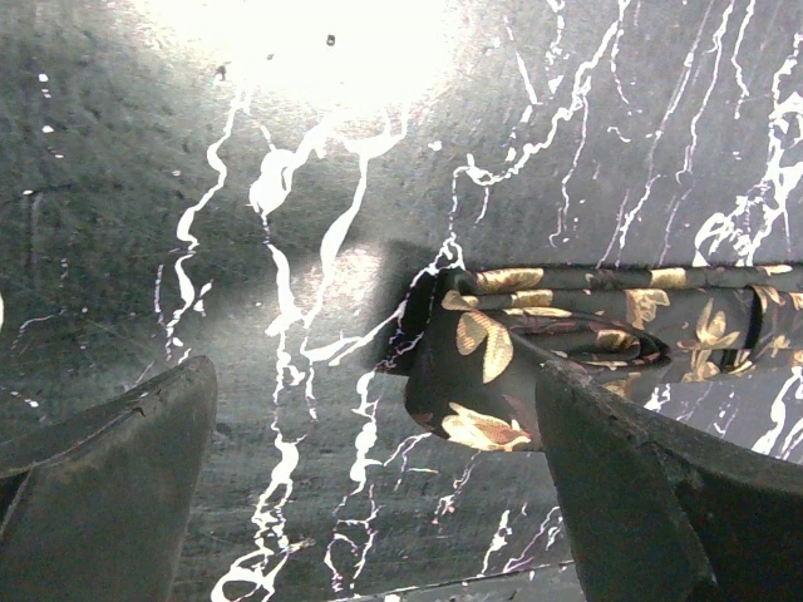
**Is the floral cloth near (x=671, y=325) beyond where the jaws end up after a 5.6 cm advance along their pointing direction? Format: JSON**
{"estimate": true}

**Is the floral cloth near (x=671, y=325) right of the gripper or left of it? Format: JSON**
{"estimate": "right"}

